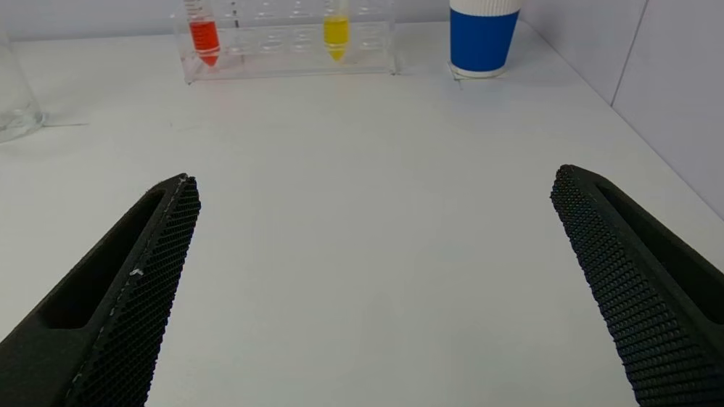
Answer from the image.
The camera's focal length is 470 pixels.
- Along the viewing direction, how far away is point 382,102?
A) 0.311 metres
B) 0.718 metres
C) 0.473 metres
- C) 0.473 metres
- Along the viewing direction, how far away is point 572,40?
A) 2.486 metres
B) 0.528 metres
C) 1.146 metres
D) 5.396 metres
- B) 0.528 metres
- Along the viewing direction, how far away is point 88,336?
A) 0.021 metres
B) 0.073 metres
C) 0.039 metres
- B) 0.073 metres
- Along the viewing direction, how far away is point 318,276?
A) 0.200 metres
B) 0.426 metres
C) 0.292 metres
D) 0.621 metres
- C) 0.292 metres
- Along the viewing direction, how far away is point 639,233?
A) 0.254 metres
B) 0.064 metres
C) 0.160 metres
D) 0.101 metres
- D) 0.101 metres
